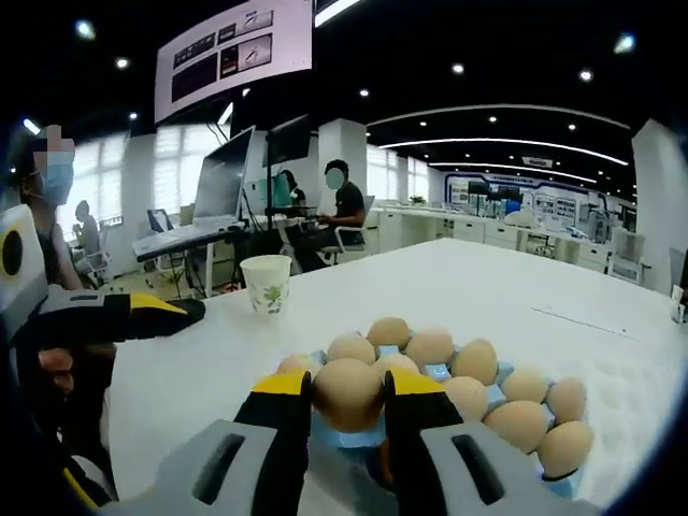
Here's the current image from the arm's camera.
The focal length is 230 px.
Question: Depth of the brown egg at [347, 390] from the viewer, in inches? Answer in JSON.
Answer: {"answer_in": 3.6}

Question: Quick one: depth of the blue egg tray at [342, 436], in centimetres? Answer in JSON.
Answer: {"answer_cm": 11.8}

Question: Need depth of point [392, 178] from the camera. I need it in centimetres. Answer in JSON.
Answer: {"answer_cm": 572.3}

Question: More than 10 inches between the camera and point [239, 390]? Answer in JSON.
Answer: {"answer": false}

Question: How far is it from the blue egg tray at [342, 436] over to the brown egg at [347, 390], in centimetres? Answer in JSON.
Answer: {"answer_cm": 6.1}

